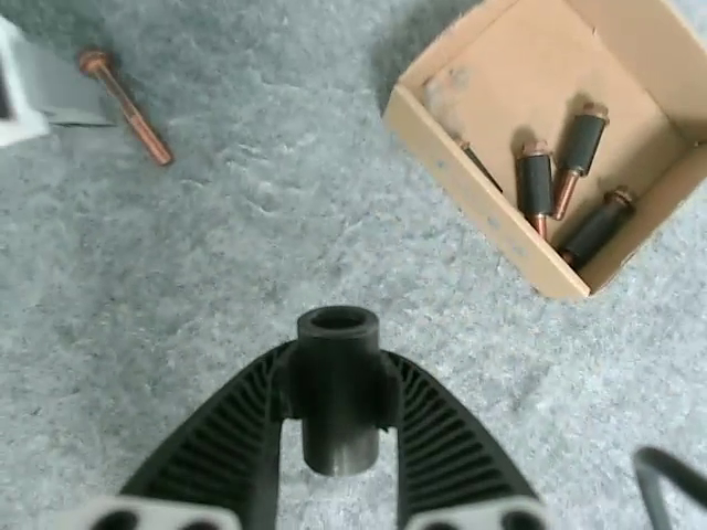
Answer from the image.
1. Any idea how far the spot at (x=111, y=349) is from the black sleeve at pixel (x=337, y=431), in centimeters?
21.8 cm
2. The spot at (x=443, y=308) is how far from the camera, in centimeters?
30.6 cm
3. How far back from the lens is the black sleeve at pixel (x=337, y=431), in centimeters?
11.3 cm
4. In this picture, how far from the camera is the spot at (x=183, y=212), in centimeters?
29.1 cm
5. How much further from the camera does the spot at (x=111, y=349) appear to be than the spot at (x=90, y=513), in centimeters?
21.2 cm
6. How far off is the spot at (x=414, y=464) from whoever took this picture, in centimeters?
9.0 cm
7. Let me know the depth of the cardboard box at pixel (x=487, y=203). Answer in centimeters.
27.2 cm
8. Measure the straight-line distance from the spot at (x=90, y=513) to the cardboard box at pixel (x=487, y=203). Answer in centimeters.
23.8 cm
